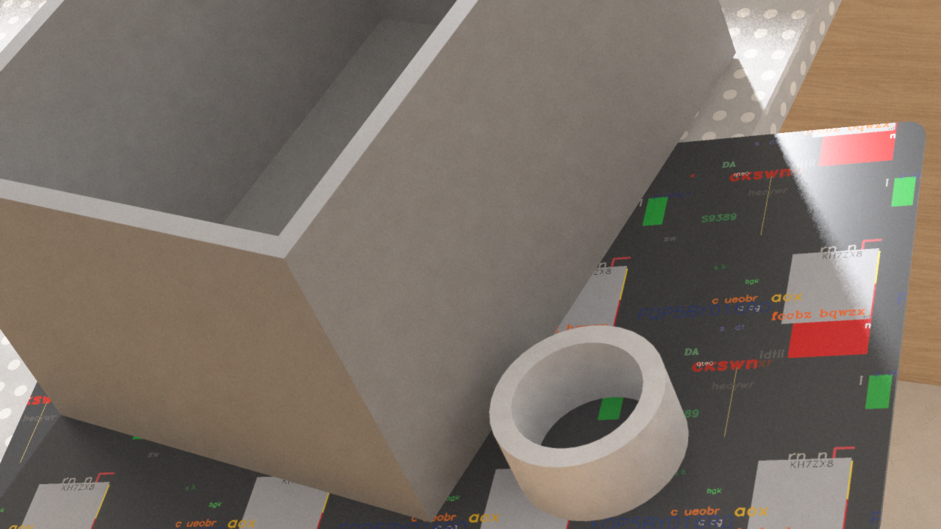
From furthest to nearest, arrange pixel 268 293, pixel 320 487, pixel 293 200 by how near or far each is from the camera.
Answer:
pixel 293 200
pixel 320 487
pixel 268 293

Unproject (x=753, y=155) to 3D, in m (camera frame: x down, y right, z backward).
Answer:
(-0.068, 0.177, -1.356)

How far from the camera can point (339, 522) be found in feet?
4.121

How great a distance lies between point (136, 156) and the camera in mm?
1401

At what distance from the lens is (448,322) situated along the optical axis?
1214 millimetres

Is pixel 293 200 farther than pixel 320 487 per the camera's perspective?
Yes

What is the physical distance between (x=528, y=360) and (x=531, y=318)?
5.9cm

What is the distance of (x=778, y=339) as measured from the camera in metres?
1.242

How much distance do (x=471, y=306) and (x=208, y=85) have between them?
1.025 ft

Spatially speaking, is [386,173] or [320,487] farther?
[320,487]

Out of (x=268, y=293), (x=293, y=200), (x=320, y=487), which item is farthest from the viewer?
(x=293, y=200)

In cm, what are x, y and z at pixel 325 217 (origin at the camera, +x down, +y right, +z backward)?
(-2.4, -7.4, -110.9)

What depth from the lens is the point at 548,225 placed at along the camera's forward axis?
1.281 metres

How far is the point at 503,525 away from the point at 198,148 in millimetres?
381

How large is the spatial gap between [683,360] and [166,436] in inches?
12.81

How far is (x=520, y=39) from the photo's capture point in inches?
48.21

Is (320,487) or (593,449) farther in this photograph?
(320,487)

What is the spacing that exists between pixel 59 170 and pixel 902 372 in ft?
3.196

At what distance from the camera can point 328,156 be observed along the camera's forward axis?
149.3 cm

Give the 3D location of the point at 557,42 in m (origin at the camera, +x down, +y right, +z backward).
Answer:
(-0.128, 0.050, -1.256)

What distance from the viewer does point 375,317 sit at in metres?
1.157

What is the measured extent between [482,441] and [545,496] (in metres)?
0.080

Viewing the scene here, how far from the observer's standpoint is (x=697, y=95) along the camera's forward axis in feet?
4.587
